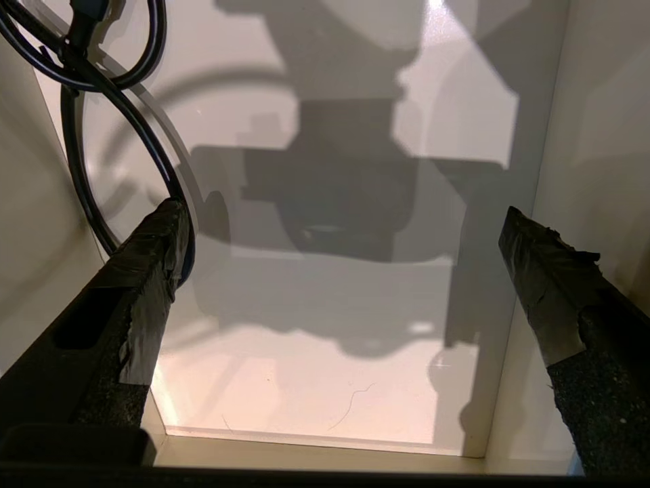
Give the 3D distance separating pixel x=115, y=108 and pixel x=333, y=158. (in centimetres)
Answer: Roughly 9.0 centimetres
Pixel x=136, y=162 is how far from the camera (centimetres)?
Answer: Roughly 18.2 centimetres
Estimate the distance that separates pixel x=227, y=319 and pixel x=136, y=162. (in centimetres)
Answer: Roughly 8.7 centimetres
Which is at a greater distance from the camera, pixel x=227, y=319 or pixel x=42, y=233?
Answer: Pixel x=227, y=319
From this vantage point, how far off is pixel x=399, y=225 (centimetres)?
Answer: Roughly 18.3 centimetres
